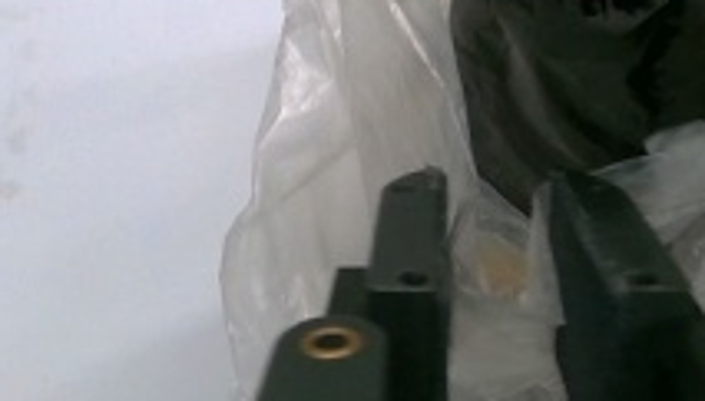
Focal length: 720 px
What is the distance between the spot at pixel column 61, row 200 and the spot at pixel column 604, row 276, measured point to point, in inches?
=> 7.7 in
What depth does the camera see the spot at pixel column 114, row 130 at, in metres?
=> 0.253 m
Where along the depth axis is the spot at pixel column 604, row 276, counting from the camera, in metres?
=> 0.080 m
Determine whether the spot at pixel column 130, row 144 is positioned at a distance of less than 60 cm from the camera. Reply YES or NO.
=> YES
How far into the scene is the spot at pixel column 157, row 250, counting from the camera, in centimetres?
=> 22.1 cm
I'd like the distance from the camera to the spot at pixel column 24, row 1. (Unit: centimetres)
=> 29.7 cm
